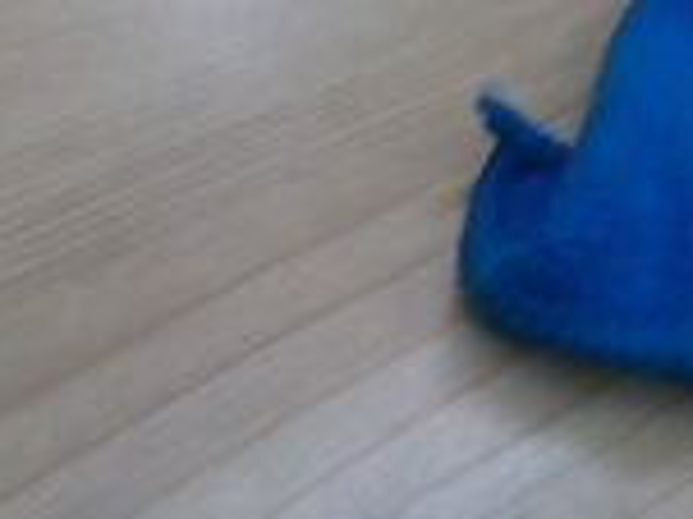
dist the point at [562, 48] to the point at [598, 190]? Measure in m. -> The straight-line distance between the point at [562, 48] and the point at [598, 190] is 0.052 m.
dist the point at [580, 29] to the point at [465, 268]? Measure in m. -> The straight-line distance between the point at [580, 29] and the point at [465, 268] is 0.060 m.
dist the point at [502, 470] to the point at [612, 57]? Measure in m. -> The straight-line distance between the point at [502, 470] and the point at [612, 57] is 0.069 m.
